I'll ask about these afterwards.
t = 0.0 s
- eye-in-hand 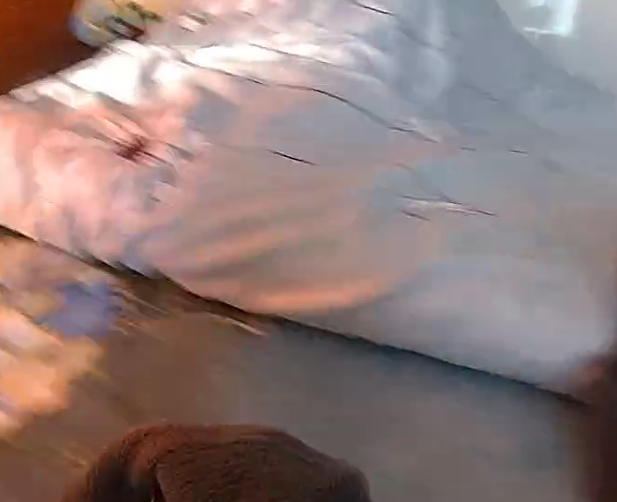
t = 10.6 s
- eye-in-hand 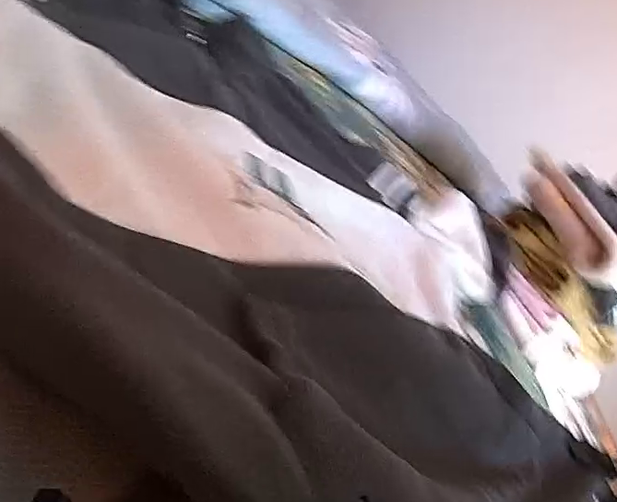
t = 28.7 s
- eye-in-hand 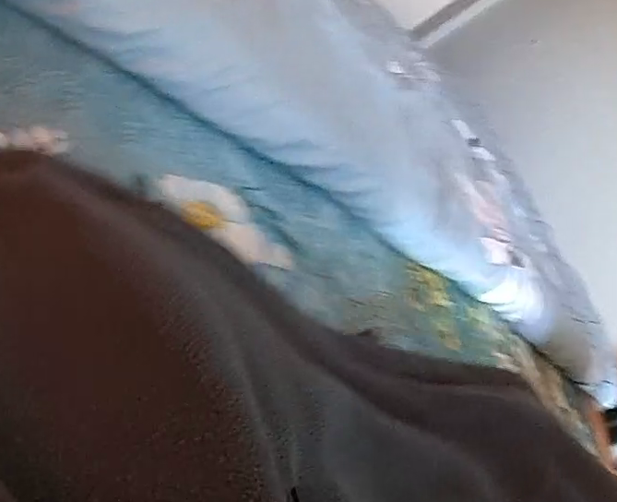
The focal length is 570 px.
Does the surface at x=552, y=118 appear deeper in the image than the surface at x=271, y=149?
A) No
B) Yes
B

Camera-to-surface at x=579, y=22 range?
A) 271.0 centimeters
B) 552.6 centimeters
A

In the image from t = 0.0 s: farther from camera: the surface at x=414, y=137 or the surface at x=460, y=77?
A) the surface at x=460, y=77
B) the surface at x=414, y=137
A

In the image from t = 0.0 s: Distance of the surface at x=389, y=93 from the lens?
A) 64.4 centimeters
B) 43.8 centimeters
A

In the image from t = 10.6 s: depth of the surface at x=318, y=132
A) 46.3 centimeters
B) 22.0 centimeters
A

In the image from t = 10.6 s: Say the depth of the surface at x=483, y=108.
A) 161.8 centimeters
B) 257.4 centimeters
B

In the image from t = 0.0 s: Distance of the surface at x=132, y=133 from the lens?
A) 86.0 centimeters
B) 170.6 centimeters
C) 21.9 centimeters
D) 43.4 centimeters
D

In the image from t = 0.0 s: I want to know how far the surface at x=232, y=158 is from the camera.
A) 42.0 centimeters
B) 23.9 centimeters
A

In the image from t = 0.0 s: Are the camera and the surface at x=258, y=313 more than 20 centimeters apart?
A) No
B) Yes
B

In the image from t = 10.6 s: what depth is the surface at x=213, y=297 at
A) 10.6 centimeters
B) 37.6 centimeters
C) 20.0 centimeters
C

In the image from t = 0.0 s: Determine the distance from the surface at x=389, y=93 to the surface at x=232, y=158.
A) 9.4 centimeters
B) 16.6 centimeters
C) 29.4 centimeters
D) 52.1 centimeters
C

